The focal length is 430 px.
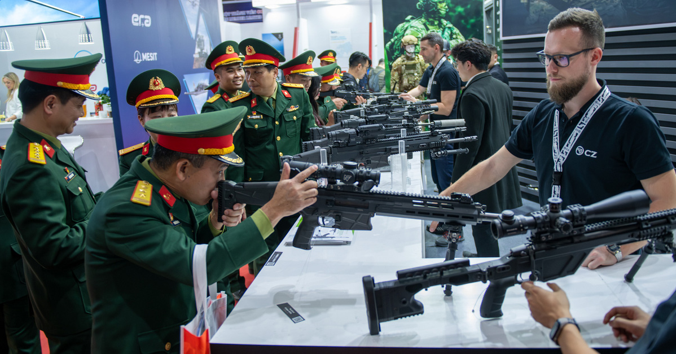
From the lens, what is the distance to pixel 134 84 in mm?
3093

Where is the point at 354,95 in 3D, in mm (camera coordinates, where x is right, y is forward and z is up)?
(273, 7085, 1342)

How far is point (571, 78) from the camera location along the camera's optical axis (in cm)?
215

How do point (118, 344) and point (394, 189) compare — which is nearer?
point (118, 344)

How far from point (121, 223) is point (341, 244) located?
1.37 meters

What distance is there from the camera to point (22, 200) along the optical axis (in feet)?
7.14

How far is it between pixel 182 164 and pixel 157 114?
1558mm

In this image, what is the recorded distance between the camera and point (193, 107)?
6554 millimetres

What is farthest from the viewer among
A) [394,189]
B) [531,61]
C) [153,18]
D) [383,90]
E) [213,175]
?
[383,90]

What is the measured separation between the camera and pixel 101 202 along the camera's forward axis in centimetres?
171

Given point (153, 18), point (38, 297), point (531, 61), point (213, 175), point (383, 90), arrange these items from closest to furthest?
point (213, 175)
point (38, 297)
point (153, 18)
point (531, 61)
point (383, 90)

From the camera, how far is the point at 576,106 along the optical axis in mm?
2213

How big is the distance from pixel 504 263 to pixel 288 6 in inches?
509

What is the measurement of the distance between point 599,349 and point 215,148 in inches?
64.5

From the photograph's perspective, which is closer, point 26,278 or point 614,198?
point 614,198

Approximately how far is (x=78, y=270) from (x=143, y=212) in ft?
3.38

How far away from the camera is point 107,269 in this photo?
170 cm

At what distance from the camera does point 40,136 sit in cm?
236

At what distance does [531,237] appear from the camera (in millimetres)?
1695

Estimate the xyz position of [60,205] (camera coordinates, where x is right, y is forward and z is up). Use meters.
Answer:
(-1.45, 2.26, -0.15)

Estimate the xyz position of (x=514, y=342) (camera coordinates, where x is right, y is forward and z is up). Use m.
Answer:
(0.66, 1.61, -0.62)

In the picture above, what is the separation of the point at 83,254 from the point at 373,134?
8.25 ft
